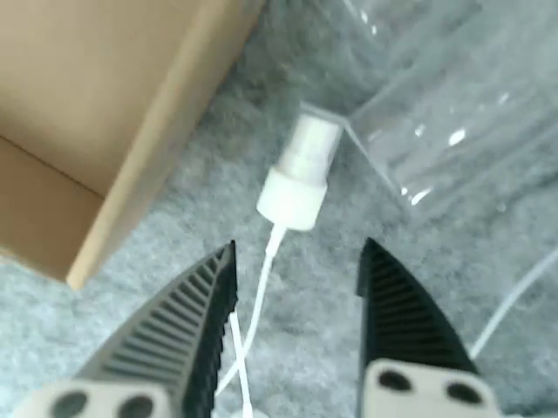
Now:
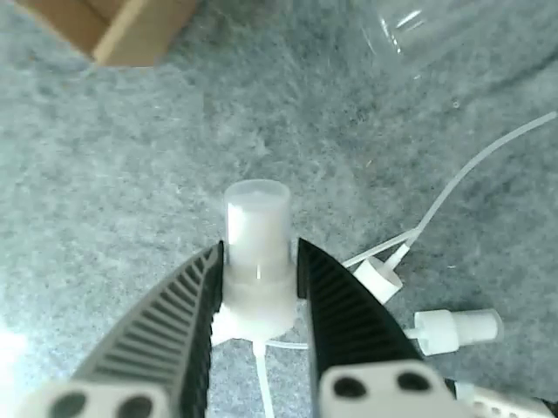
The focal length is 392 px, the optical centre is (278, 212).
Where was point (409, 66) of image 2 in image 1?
[437, 174]
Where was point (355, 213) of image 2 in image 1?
hidden
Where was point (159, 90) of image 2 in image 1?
[153, 239]
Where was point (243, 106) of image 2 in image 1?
[249, 244]
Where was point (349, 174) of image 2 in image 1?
hidden
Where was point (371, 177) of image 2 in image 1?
hidden
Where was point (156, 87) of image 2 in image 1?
[149, 237]
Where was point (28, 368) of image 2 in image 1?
out of view
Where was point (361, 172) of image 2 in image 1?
hidden
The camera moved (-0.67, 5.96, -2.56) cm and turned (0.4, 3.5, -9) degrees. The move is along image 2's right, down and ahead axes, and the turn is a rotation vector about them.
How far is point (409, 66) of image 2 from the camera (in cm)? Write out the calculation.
Same point in image 1: (437, 174)
Lens distortion: small
With the camera's turn undone = (437, 174) rotated by (-0.4, -3.5, 9) degrees = (413, 200)
Disparity in y = 200 − 66 = 134 px
Pixels from centre = 200 − 212 = -12 px
Depth = (focal length × move down − pixels from centre × move ahead) ÷ disparity = (392 × 5.96 − (-12) × (-2.56)) ÷ 134 = (2336.32 − 30.72) ÷ 134 = 2305.6 ÷ 134 = 17.2 cm
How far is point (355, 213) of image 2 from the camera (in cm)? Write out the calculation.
Same point in image 1: hidden, so can't triangulate
Depth ≈ 20.0 cm
